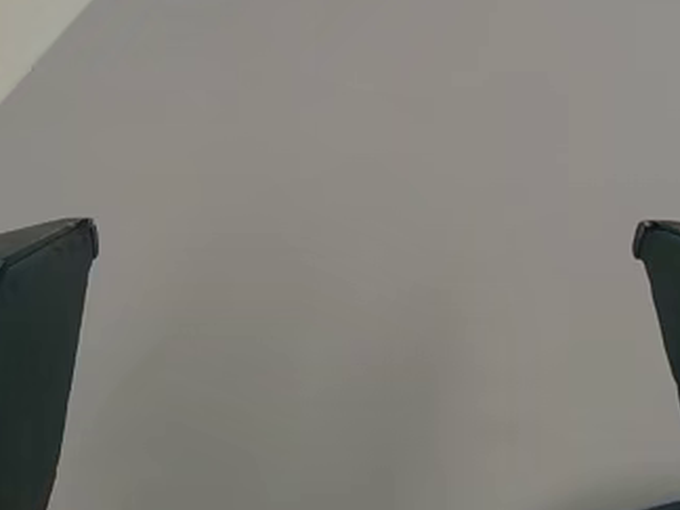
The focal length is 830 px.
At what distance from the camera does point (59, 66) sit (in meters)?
0.47

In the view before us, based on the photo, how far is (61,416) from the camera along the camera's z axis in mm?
89

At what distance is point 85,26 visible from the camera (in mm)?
501

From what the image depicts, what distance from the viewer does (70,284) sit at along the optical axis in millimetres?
94

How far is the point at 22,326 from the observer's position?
0.254 ft

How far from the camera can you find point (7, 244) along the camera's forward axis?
0.09m
